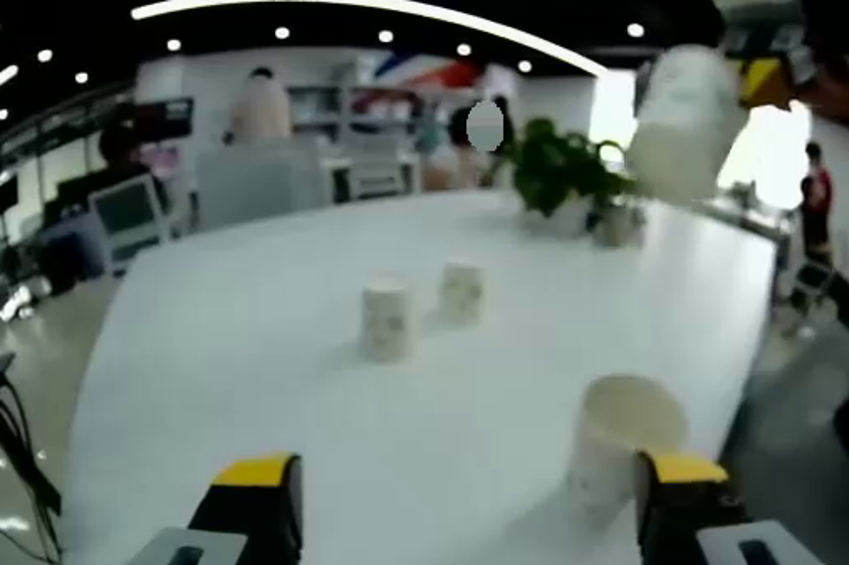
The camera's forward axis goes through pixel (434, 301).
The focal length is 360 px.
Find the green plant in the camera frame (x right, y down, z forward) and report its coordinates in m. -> (0.236, -0.324, 0.784)
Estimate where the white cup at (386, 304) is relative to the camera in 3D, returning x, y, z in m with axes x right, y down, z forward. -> (-0.076, -0.001, 0.369)
